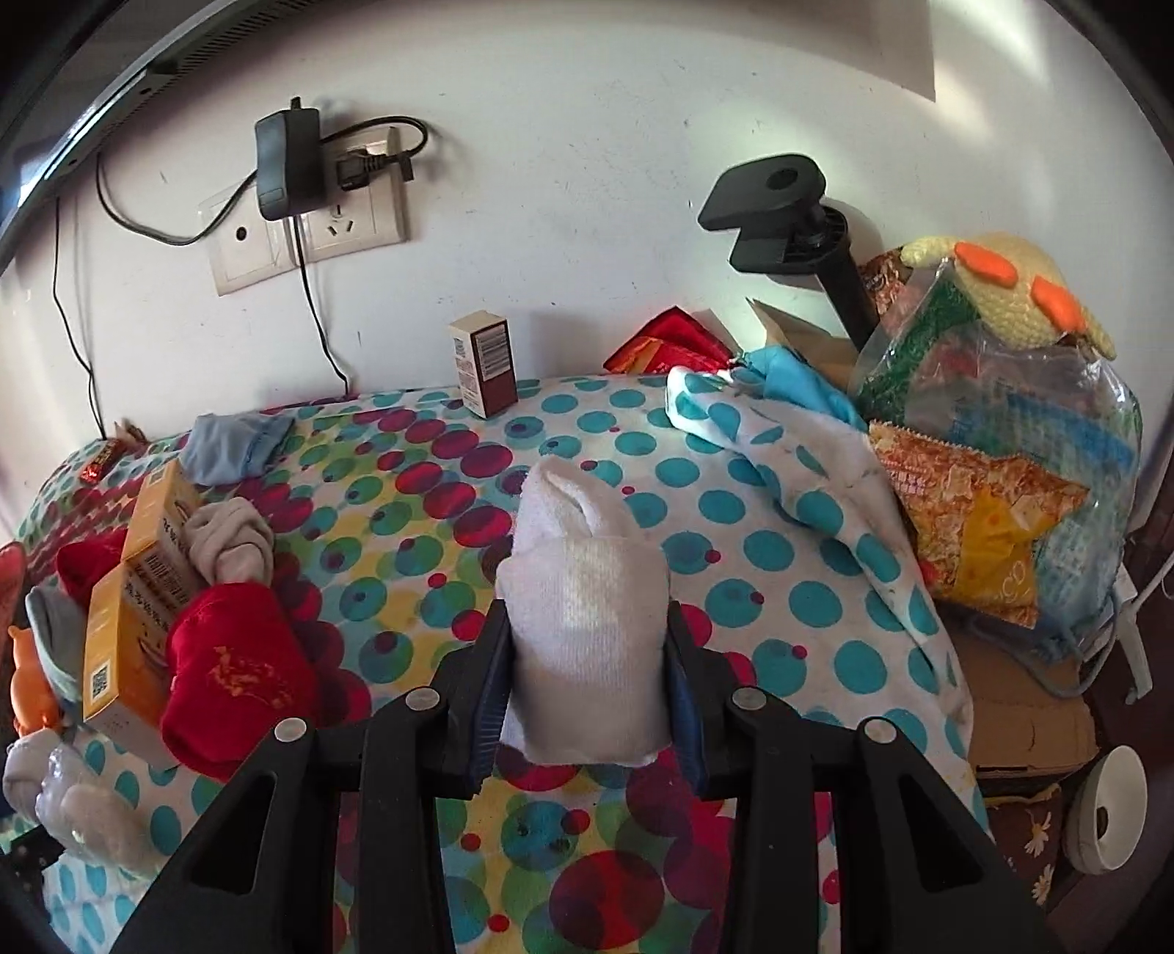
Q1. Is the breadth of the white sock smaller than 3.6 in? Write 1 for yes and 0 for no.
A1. 1

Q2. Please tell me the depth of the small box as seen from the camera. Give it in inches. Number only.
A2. 10.3

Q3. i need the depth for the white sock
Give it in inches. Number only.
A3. 3.7

